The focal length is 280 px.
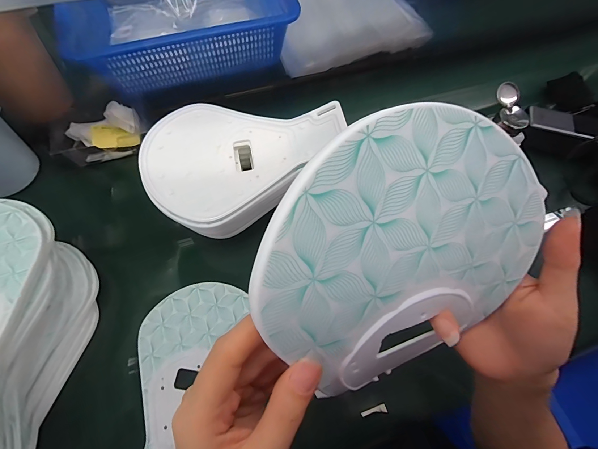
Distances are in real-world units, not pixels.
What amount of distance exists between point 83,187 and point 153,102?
0.23 metres

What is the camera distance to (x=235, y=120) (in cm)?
39.8

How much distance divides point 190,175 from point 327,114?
19.1 centimetres

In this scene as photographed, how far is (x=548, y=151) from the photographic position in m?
0.48

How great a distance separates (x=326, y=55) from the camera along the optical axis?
0.58 m

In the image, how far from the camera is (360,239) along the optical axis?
127 mm

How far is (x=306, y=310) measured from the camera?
0.12 meters

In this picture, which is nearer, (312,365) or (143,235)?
(312,365)

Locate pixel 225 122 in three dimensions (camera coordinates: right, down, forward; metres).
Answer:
(-0.101, -0.141, 0.396)

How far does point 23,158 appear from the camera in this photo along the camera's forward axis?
45.8 cm

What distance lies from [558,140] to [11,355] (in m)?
0.80

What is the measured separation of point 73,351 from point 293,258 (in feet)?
1.35

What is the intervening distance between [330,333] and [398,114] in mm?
105

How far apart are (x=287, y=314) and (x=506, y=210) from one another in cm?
13.5

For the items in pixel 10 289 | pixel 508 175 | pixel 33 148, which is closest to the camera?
pixel 508 175

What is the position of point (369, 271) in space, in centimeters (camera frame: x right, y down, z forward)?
(3.3, 2.2, 13.2)

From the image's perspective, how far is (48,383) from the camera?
347 mm

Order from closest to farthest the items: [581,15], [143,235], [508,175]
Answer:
[508,175]
[143,235]
[581,15]

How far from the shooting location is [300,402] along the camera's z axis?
5.13 inches

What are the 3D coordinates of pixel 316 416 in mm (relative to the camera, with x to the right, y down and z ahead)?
(31, 343, 509)

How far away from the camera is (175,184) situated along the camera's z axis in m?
0.34

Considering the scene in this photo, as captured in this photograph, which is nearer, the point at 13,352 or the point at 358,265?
the point at 358,265

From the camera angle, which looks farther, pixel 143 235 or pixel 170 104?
pixel 143 235
